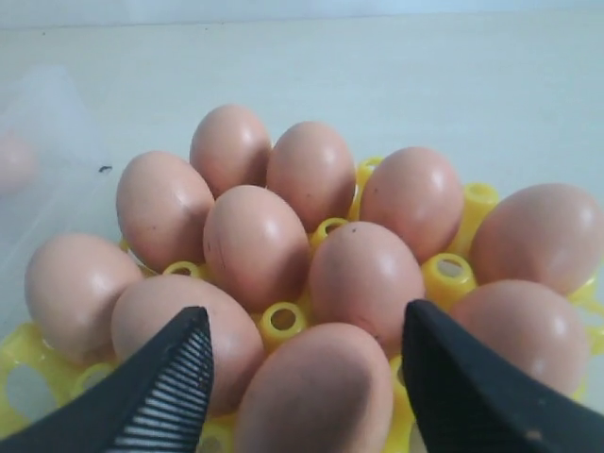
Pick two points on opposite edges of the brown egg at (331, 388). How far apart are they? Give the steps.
True size ≈ 4.2 cm
Opposite edges: (248, 388), (391, 388)
Size in pixels = 391 - 248 = 143 px
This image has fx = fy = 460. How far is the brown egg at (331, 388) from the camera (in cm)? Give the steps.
Distance = focal length · true size / size in pixels = 460 · 4.2 / 143 = 13.5 cm
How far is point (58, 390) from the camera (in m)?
0.180
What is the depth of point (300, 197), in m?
0.205
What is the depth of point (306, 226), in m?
0.211
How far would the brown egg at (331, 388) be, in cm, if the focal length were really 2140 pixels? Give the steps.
Distance = focal length · true size / size in pixels = 2140 · 4.2 / 143 = 62.9 cm
